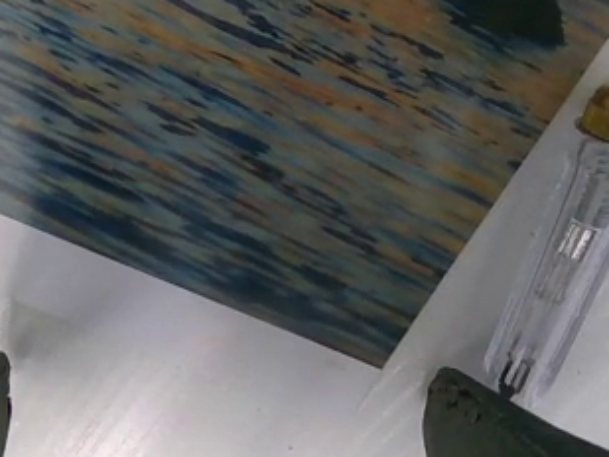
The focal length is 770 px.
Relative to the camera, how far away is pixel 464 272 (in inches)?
5.65

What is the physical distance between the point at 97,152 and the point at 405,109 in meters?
0.052

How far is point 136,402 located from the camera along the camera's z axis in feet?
0.513

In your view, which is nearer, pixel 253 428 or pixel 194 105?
pixel 194 105

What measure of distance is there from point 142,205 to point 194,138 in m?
0.016

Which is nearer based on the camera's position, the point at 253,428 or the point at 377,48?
the point at 377,48

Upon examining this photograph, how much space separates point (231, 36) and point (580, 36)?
2.11 inches

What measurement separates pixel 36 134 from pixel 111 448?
72 millimetres

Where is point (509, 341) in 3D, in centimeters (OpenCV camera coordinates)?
(3.9, 2.2, 15.1)

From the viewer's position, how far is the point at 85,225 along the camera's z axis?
0.451 feet

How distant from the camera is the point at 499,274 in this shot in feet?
0.472

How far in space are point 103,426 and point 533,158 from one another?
0.100 metres

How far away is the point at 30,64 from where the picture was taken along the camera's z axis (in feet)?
0.407

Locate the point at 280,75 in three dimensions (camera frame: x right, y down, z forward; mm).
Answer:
(-4, -24, 127)

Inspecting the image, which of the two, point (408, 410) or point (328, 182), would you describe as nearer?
point (328, 182)

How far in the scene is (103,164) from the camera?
0.132 metres

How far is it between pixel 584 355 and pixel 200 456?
0.081 m

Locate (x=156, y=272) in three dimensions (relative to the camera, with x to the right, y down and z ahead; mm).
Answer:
(-28, 8, 142)

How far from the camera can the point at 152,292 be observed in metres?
0.144

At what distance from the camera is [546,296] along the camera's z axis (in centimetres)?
14.6

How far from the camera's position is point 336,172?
13.4 cm
